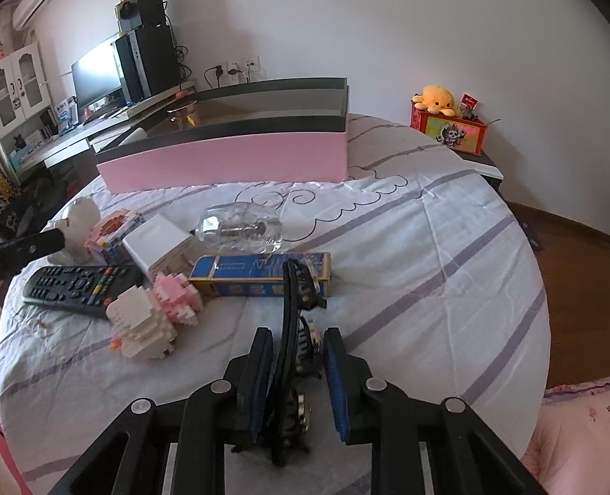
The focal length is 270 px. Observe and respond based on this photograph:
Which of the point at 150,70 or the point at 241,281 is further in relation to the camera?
the point at 150,70

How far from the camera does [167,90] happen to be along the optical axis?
3.115ft

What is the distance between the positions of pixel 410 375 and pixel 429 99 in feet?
3.71

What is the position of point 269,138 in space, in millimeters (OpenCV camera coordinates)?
(-27, -87, 198)

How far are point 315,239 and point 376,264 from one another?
0.04 m

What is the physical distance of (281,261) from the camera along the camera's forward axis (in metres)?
0.14

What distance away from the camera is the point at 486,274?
0.14 m

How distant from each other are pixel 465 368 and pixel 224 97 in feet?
1.52

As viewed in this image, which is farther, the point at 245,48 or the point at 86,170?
the point at 86,170

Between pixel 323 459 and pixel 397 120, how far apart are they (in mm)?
1346

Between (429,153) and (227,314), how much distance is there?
25.3 cm

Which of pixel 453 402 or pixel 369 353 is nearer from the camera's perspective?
pixel 453 402

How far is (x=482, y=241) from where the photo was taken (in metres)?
0.15

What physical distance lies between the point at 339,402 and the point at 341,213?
136 mm

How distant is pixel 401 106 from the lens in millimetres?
1081

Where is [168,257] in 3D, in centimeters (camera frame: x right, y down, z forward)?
(-8.1, 0.5, 14.4)

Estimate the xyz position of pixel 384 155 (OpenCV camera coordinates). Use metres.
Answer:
(0.080, -0.094, 0.249)

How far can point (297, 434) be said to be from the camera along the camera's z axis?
82 mm

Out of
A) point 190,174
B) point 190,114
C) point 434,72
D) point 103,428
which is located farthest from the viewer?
point 434,72

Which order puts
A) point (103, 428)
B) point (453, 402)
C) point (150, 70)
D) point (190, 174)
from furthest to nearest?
point (150, 70)
point (190, 174)
point (103, 428)
point (453, 402)

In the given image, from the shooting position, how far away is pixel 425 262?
14.6 cm

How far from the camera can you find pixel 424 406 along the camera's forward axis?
0.06 meters

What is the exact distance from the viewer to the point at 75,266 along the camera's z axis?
0.15 meters
